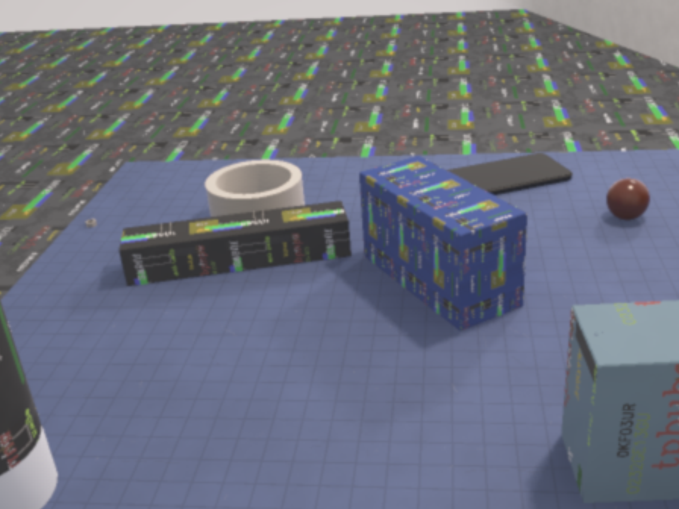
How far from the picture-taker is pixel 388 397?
0.56m

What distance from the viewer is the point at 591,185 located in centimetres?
84.1

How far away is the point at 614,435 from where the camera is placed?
1.432 ft

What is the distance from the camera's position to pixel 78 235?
82.5 cm

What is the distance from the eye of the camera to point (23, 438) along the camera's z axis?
470 mm

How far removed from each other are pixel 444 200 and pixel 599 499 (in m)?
0.26

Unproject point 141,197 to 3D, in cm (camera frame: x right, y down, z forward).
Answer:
(-22.0, -6.3, 89.9)

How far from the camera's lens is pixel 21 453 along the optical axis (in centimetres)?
47.1

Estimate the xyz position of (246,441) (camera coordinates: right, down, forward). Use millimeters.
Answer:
(-61, 124, 531)

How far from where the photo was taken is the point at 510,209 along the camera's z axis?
61.3 centimetres

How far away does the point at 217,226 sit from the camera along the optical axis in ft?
2.40
